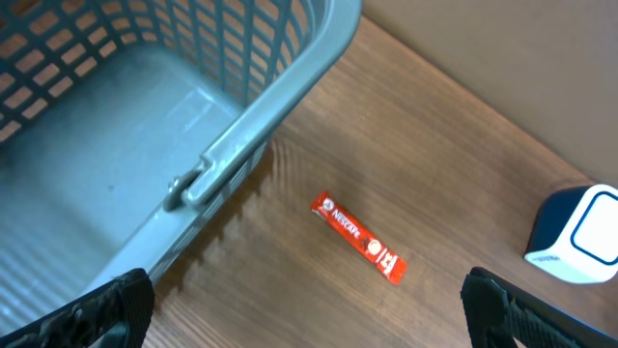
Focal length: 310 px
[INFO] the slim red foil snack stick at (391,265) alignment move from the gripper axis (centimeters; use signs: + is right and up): [10.9, -22.1]
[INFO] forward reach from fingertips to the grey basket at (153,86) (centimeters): 34.1
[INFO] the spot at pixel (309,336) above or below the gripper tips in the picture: below
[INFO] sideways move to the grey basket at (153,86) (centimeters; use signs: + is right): -20.3
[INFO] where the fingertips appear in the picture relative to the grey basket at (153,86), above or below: below
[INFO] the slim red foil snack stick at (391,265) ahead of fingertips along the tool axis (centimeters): 25.3
